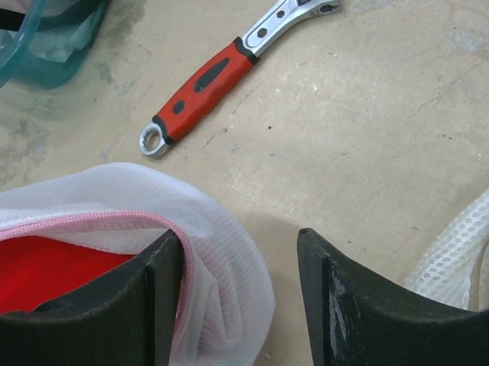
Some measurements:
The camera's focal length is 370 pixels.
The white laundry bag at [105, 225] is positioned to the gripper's left.
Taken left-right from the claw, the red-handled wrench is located 0.8 cm right.
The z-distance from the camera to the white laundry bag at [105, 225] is 13.8 cm.
